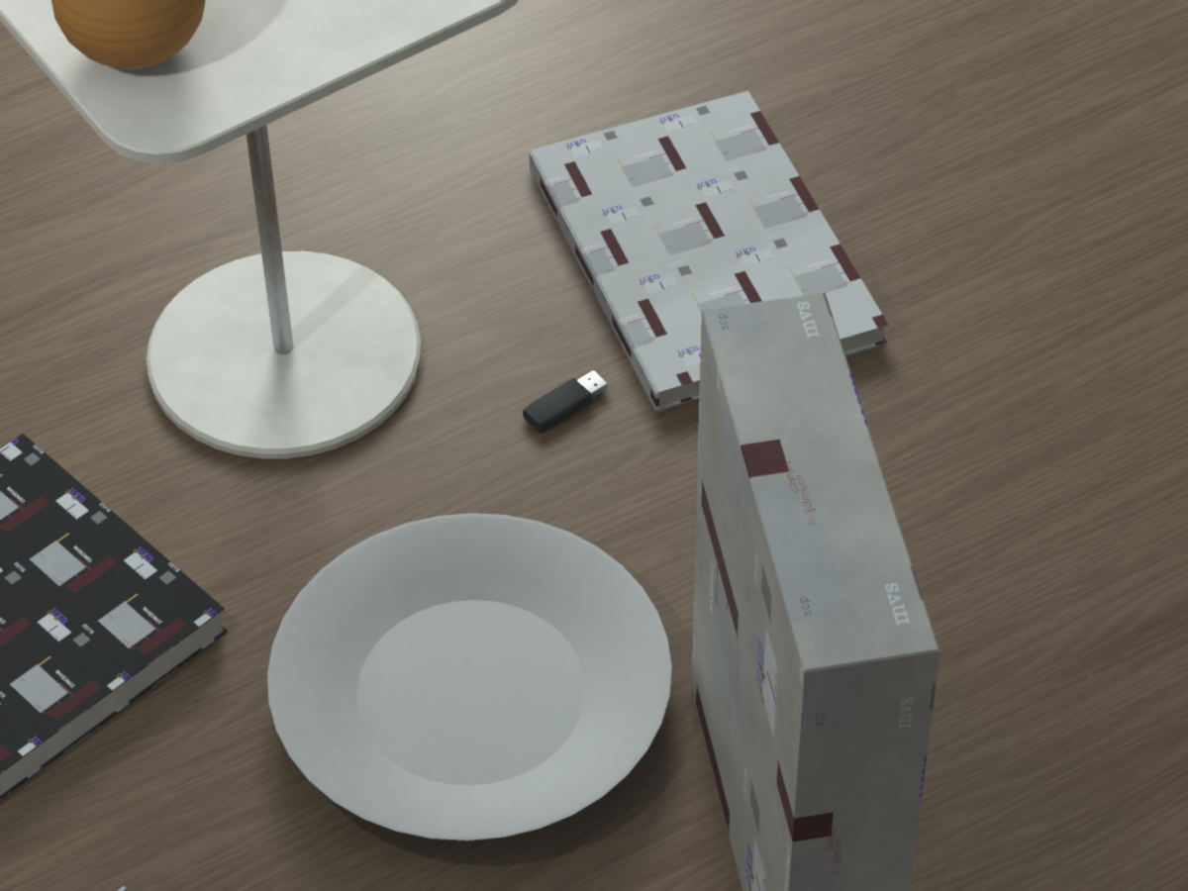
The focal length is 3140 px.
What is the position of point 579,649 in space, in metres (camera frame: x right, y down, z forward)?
(-0.007, 0.102, 1.569)

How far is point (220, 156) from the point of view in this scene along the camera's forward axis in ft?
5.926

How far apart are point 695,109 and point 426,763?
469 millimetres

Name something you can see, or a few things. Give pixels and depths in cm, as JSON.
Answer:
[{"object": "book", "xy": [695, 234], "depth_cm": 174.2}, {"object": "box", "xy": [804, 612], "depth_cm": 124.0}]

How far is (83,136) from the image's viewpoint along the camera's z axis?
1818 mm

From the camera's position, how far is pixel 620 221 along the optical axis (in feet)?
5.738

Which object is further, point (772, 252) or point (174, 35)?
point (772, 252)

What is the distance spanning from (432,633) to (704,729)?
149 mm

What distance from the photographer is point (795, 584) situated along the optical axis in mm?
1249

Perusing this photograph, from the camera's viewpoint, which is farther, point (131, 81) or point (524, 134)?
point (524, 134)

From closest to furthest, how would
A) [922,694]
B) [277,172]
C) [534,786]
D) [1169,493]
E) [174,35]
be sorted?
[922,694], [174,35], [534,786], [1169,493], [277,172]

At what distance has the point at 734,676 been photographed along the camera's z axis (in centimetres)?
140.9

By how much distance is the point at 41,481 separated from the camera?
162.4cm

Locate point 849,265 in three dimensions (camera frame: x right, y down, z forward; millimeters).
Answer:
(141, -99, 1725)

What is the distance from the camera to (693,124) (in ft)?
5.901

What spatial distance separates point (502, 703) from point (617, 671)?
59mm

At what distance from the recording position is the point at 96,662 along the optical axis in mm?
1548

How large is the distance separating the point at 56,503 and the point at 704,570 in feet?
1.201
